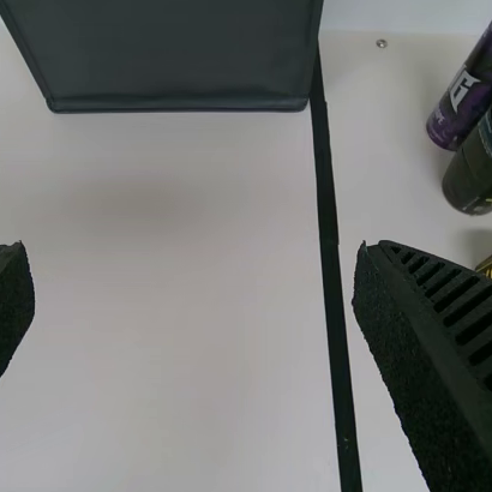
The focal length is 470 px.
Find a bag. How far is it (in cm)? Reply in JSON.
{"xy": [173, 52], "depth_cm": 44.3}
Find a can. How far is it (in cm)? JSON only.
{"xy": [485, 79], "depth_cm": 42.6}
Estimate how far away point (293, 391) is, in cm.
41.1
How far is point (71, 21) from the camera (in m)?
0.40
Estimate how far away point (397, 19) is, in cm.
58.0
